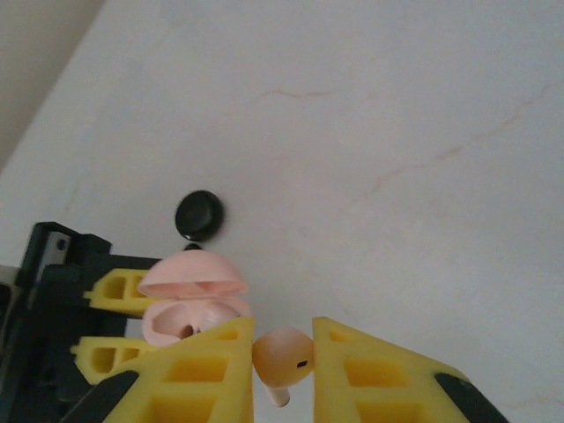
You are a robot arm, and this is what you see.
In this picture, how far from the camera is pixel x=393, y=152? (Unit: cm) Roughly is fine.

28 centimetres

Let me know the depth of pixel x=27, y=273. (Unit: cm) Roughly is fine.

17 centimetres

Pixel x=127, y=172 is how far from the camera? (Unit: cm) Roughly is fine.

41 centimetres

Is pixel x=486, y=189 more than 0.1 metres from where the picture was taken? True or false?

True

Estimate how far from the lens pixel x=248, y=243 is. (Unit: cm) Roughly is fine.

31 centimetres

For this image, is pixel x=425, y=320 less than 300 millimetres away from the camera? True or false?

True

